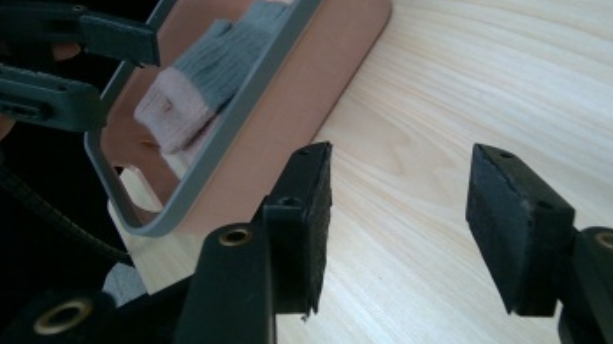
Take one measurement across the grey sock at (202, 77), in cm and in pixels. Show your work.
Real span ≈ 14.7 cm
Endpoints: (153, 132), (271, 2)
Span in the image = √((271 − 153)² + (132 − 2)²) = 176 px
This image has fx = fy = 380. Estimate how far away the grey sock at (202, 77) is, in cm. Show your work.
Depth = focal length × real span / span in the image = 380 × 14.7 / 176 = 31.7 cm
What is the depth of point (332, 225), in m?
0.283
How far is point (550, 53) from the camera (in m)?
0.237
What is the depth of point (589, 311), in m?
0.063
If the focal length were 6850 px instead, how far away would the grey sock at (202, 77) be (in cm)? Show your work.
Depth = focal length × real span / span in the image = 6850 × 14.7 / 176 = 572.1 cm
